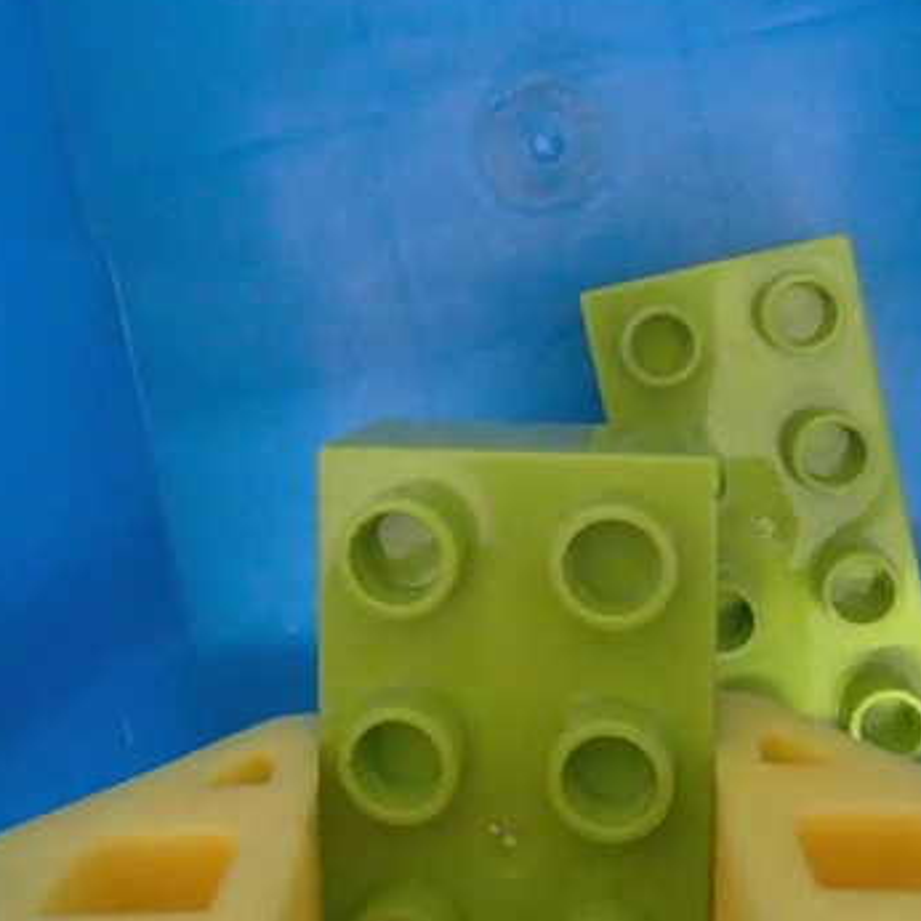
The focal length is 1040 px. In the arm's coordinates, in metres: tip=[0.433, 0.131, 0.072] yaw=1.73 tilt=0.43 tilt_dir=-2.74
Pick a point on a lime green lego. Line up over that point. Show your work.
Lime green lego: pixel (517, 712)
Spot straight below the gripper: (510, 762)
Error right in the image ≈ 0.003 m
Error up in the image ≈ 0.010 m
Image right, in the arm's axes = (cos(yaw), sin(yaw)) = (cos(1.73), sin(1.73)) = (-0.159, 0.987)
Image up, in the arm's axes = (-sin(yaw), cos(yaw)) = (-0.987, -0.159)
Move = error right * image right + error up * image up = 0.003 * (-0.159, 0.987) + 0.010 * (-0.987, -0.159) = (-0.010, 0.001) m
New position = tip + move = (0.433, 0.131) + (-0.010, 0.001) = (0.423, 0.132) m
Length of the move = sqrt((-0.010)^2 + 0.001^2) = 0.010 m
Lined up before the move (within 0.02 m)? 0.010 < 0.02, so yes
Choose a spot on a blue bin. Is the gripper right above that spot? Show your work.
Blue bin: pixel (445, 73)
Spot straight below the gripper: (510, 762)
Error right in the image ≈ -0.011 m
Error up in the image ≈ 0.075 m
Image right, in the arm's axes = (cos(yaw), sin(yaw)) = (cos(1.73), sin(1.73)) = (-0.159, 0.987)
Image up, in the arm's axes = (-sin(yaw), cos(yaw)) = (-0.987, -0.159)
Move = error right * image right + error up * image up = -0.011 * (-0.159, 0.987) + 0.075 * (-0.987, -0.159) = (-0.072, -0.023) m
New position = tip + move = (0.433, 0.131) + (-0.072, -0.023) = (0.361, 0.108) m
Length of the move = sqrt((-0.072)^2 + (-0.023)^2) = 0.076 m
Lined up (within 0.02 m)? 0.076 >= 0.02, so no
